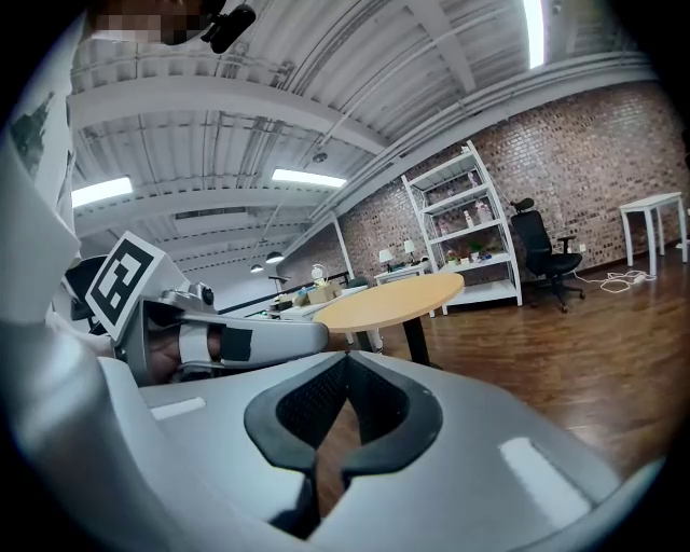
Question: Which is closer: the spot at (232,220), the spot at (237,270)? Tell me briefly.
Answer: The spot at (232,220) is nearer the lens.

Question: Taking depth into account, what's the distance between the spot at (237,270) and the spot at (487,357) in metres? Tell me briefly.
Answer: 6.46 metres or so.

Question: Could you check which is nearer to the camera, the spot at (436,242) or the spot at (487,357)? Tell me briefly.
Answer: It looks like the spot at (487,357) is nearer.

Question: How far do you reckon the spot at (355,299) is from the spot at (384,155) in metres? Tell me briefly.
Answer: approx 2.46 metres

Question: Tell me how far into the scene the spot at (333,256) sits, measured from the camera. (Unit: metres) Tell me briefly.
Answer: It's 4.46 metres away.

